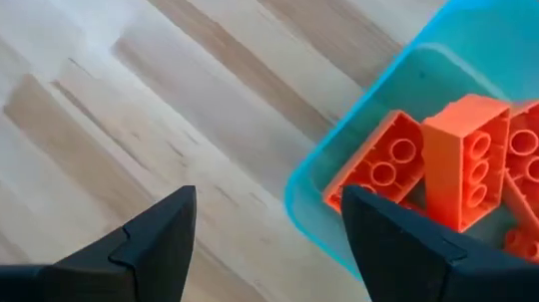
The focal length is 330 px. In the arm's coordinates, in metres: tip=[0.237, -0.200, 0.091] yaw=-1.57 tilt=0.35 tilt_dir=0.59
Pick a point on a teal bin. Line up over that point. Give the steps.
Teal bin: pixel (480, 52)
Where the gripper would land: (290, 160)
Offset right in the image ≈ 0.108 m
Offset up in the image ≈ 0.066 m
Image right, in the arm's axes = (cos(yaw), sin(yaw)) = (cos(-1.57), sin(-1.57)) = (0.001, -1.000)
Image up, in the arm's axes = (-sin(yaw), cos(yaw)) = (1.000, 0.001)
Move = offset right × image right + offset up × image up = 0.108 × (0.001, -1.000) + 0.066 × (1.000, 0.001) = (0.066, -0.108) m
New position = tip + move = (0.237, -0.200) + (0.066, -0.108) = (0.303, -0.308) m
Length of the move = √(0.066² + (-0.108)²) = 0.127 m
Already lined up (within 0.02 m)? 0.127 ≥ 0.02, so no
